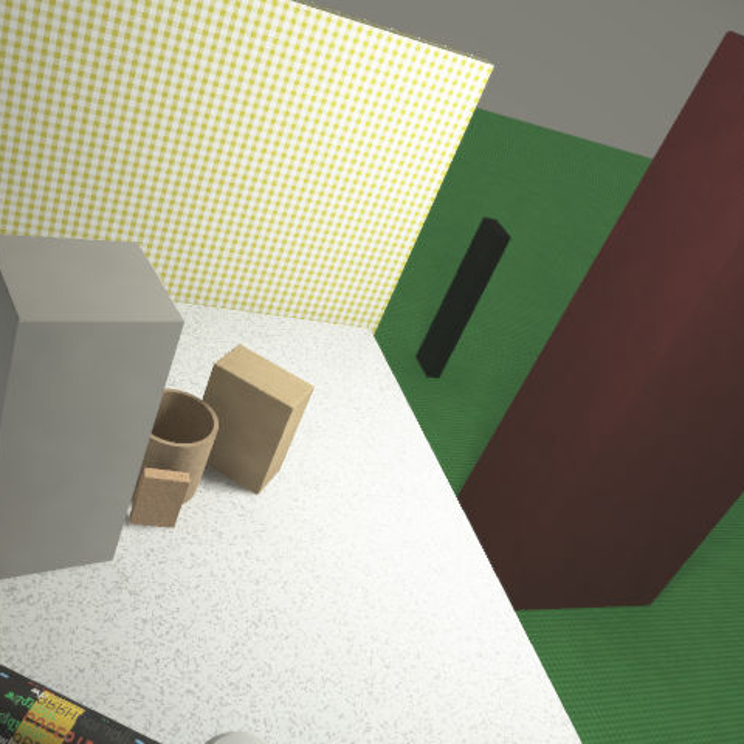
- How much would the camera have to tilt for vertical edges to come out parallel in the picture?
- 31°
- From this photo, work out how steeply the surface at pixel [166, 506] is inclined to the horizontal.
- 90°
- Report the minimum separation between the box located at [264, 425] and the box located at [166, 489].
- 78 mm
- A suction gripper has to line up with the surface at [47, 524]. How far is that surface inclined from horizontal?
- 90°
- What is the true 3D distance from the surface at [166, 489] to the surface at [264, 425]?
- 106 mm
